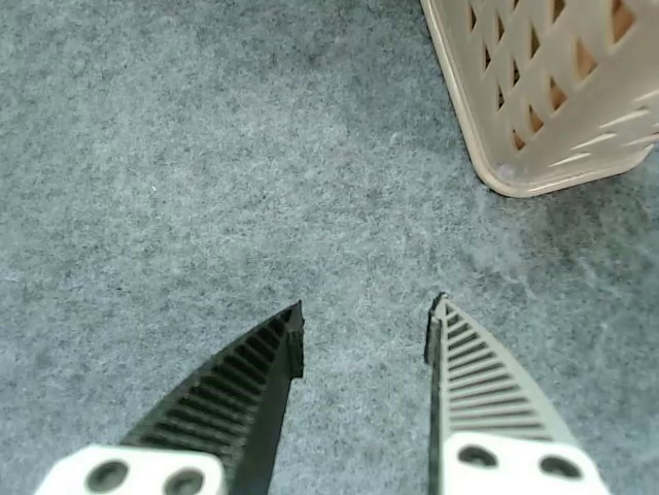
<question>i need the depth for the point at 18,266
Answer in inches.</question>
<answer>7.4</answer>
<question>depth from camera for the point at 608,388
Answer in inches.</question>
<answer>6.5</answer>
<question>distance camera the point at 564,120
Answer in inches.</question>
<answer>4.9</answer>
